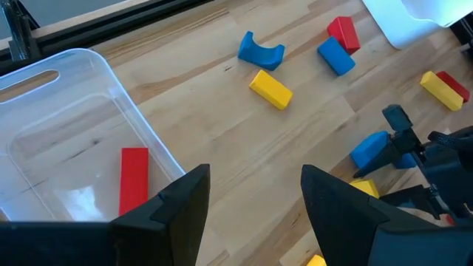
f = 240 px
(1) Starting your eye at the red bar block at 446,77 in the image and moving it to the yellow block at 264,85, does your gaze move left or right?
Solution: Left
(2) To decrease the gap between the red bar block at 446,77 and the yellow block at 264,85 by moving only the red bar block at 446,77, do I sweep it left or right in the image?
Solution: Left
